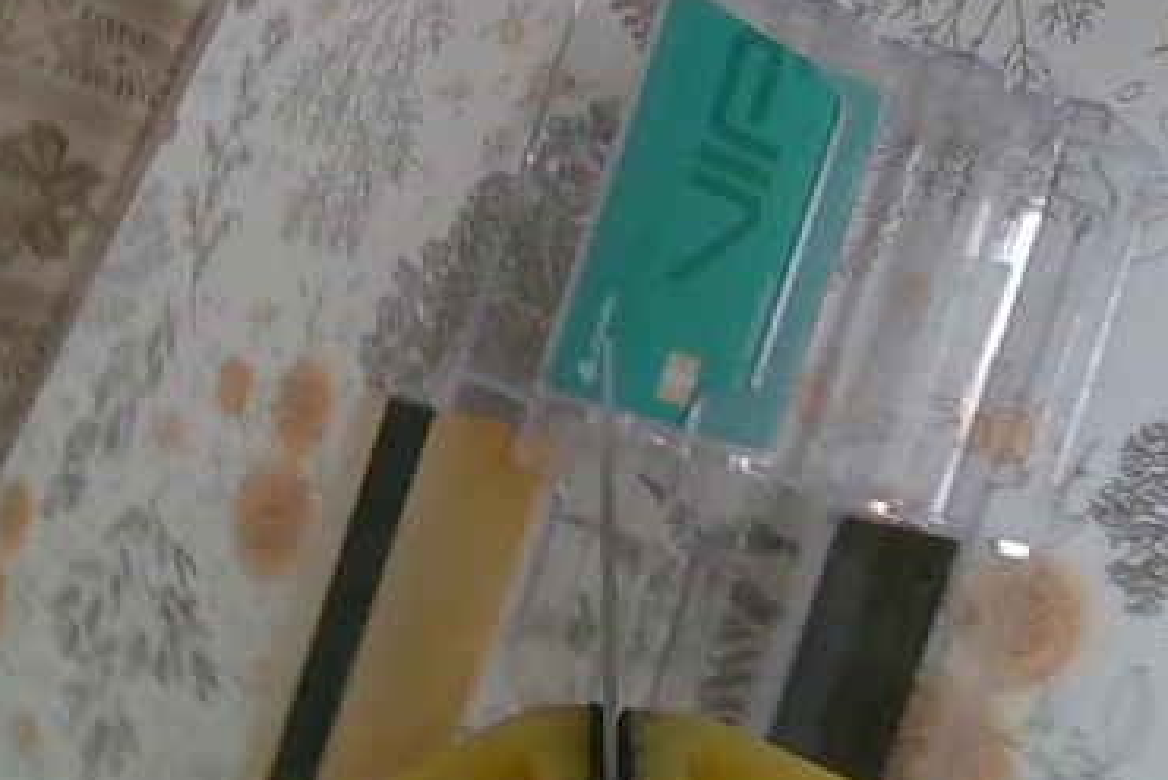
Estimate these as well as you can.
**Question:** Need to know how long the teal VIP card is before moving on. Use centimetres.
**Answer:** roughly 8 cm

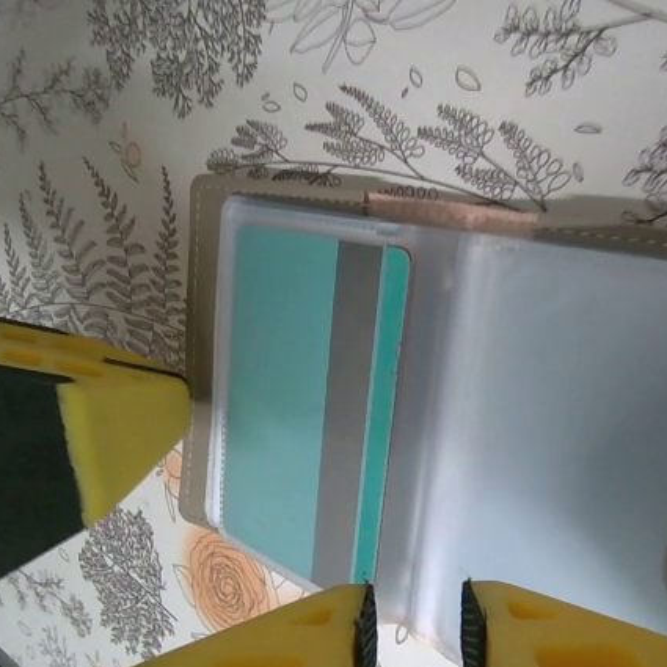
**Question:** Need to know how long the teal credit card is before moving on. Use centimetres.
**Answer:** roughly 9 cm

